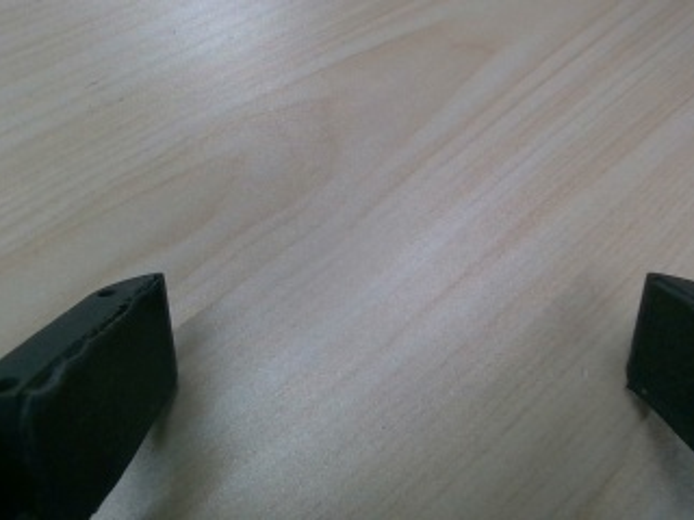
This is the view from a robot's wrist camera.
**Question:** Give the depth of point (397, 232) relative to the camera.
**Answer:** About 0.115 m.

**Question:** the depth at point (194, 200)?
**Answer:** About 0.120 m.

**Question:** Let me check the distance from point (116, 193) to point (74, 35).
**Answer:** About 0.066 m.

